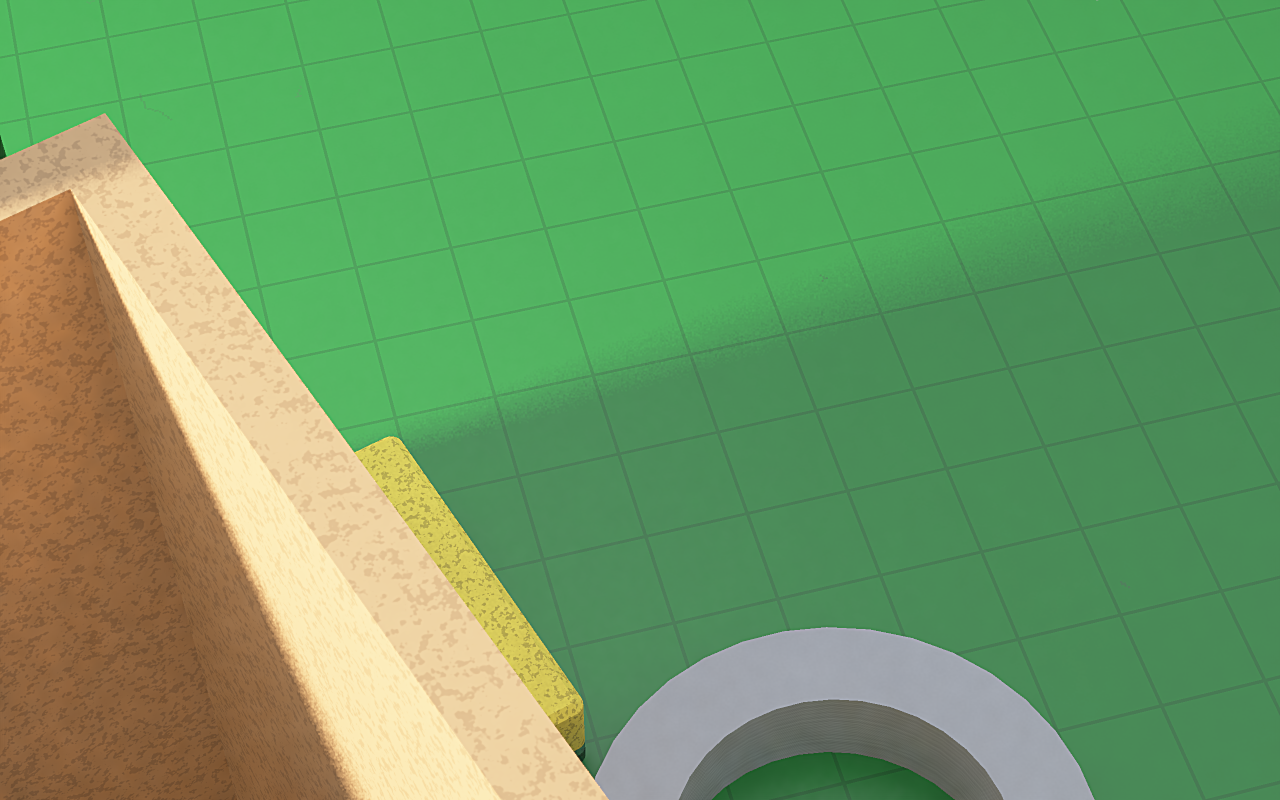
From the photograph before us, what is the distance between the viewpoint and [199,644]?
0.516 metres

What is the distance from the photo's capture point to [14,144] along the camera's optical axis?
718 millimetres

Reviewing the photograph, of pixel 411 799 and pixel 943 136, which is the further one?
pixel 943 136

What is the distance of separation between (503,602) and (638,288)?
123 mm

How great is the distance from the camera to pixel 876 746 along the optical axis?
1.946 feet

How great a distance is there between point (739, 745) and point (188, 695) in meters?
0.128

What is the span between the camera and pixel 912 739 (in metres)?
0.585

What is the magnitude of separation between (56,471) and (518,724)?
0.142 meters

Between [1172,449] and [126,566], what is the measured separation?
0.285 m

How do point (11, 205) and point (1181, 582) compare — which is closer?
point (11, 205)

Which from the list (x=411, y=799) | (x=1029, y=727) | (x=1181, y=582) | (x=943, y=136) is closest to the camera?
(x=411, y=799)

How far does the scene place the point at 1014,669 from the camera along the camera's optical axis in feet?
2.007

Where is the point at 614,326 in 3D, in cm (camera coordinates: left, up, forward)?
(0.7, 1.9, 67.6)

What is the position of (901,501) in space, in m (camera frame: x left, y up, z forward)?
(-0.066, -0.025, 0.642)

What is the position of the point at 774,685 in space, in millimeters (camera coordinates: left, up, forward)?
(-31, -65, 581)

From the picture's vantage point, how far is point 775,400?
2.169ft

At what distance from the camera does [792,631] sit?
0.590 metres

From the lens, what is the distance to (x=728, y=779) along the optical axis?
59.1 centimetres

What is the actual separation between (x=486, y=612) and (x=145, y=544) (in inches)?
4.75

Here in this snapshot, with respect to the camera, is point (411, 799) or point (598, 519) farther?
point (598, 519)

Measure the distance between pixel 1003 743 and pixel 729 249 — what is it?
17.8 centimetres

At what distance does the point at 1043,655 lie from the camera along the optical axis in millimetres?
614

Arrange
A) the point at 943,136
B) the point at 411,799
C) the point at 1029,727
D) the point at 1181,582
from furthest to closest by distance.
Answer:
the point at 943,136
the point at 1181,582
the point at 1029,727
the point at 411,799
